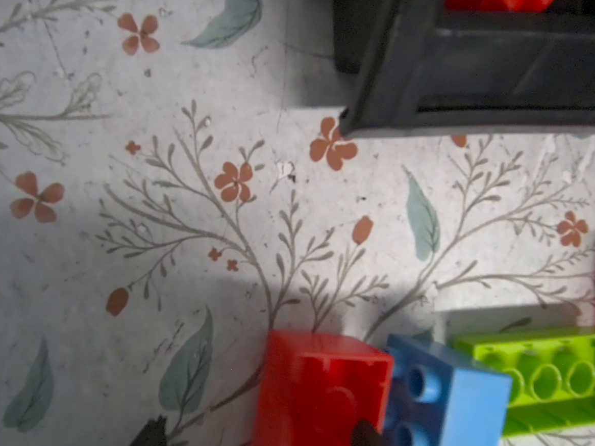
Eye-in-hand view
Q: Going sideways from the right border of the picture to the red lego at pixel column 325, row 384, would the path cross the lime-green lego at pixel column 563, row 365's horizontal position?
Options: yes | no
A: yes
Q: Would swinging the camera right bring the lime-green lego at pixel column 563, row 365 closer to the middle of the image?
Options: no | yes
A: yes
